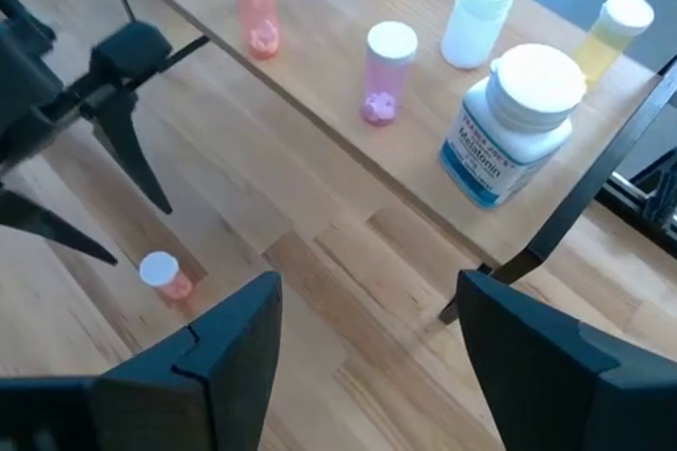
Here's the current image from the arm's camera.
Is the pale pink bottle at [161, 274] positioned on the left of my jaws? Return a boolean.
True
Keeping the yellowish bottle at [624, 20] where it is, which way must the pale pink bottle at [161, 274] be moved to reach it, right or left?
right
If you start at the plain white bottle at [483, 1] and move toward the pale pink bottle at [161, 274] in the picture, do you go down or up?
down
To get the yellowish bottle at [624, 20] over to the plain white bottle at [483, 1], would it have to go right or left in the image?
left
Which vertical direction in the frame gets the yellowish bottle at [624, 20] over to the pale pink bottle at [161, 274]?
down
